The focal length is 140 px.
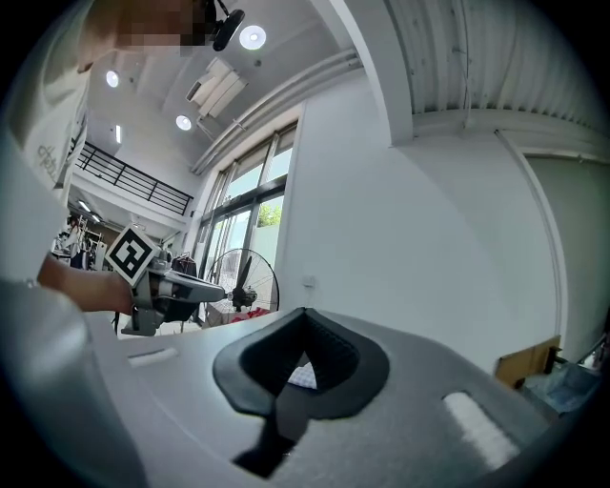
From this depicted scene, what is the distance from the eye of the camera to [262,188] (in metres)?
2.213

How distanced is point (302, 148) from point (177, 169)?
13.758 ft

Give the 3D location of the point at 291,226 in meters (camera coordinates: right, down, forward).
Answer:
(-0.131, -0.126, 1.345)

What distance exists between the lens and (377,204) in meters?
0.963

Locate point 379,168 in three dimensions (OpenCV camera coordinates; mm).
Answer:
(605, -580, 1025)

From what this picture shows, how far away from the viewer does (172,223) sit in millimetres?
3191

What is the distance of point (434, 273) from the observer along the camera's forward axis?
659mm

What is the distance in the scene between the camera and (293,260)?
1221 mm

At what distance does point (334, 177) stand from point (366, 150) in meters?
0.405

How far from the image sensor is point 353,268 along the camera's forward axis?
3.071 feet

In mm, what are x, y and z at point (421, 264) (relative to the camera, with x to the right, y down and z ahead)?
(689, 147, 712)

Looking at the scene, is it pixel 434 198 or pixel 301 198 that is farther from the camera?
pixel 301 198

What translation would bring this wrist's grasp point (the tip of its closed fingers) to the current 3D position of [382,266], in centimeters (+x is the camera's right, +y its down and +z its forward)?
(49.5, 11.5, 73.1)

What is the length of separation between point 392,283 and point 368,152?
110.0cm

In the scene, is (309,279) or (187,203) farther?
(187,203)

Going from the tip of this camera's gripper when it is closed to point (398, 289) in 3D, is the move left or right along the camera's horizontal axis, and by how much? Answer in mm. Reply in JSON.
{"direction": "right", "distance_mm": 563}

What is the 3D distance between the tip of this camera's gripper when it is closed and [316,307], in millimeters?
991

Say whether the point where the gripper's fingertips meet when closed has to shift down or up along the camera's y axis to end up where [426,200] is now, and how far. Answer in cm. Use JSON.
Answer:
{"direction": "up", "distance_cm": 31.4}

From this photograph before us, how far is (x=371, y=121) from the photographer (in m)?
1.199

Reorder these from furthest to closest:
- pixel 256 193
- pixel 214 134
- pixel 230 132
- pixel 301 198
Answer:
pixel 214 134
pixel 230 132
pixel 256 193
pixel 301 198

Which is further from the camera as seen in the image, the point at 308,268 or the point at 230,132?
the point at 230,132

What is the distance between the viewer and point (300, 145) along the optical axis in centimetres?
169.3

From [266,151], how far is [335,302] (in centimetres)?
327.1

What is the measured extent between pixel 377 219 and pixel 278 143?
2864 mm

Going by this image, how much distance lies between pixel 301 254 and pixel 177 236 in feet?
15.703

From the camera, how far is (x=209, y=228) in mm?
2940

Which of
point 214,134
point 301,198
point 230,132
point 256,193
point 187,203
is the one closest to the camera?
point 301,198
